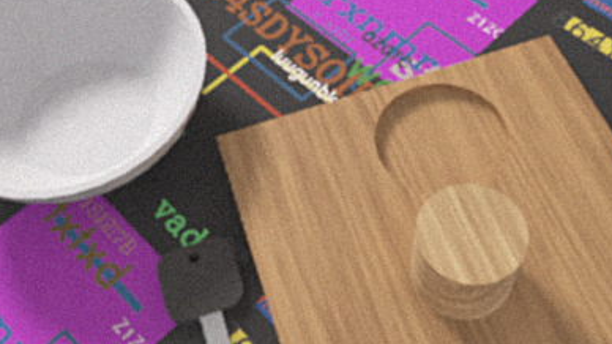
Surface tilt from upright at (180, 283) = 90 degrees
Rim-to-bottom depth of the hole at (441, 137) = 5 mm
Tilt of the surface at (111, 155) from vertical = 89 degrees
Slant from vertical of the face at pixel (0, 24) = 26 degrees
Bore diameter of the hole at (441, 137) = 49 mm
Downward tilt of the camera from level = 60 degrees
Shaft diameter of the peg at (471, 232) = 33 mm
